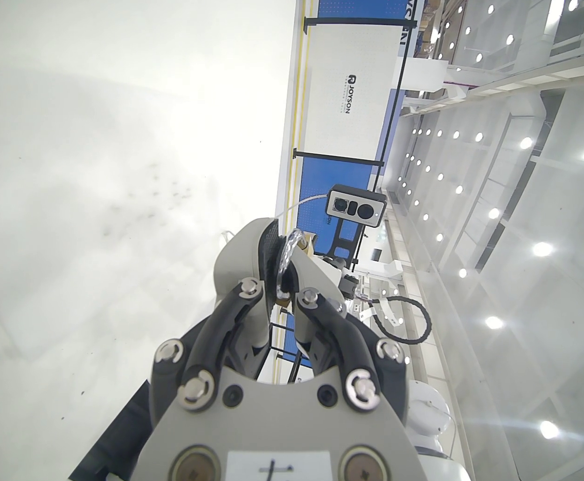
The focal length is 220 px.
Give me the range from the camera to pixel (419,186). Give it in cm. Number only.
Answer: 669.0
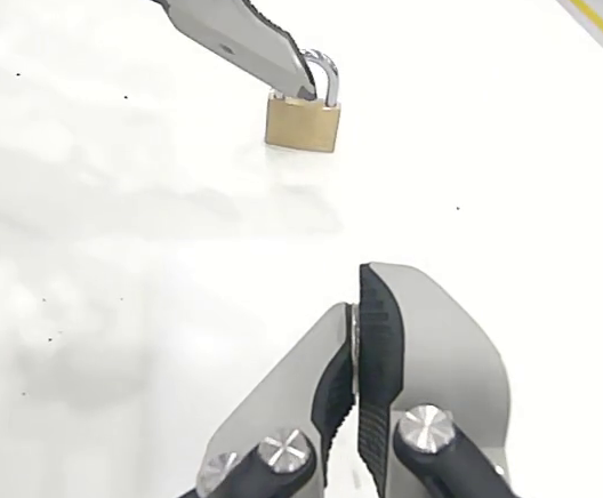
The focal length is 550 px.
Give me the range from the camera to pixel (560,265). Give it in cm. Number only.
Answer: 31.5
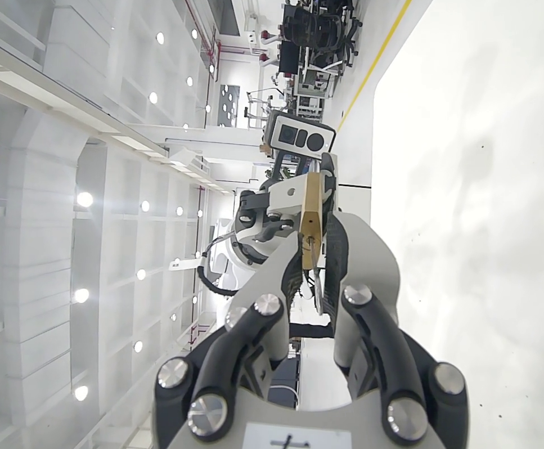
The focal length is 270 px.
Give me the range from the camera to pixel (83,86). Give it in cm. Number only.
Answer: 357.5
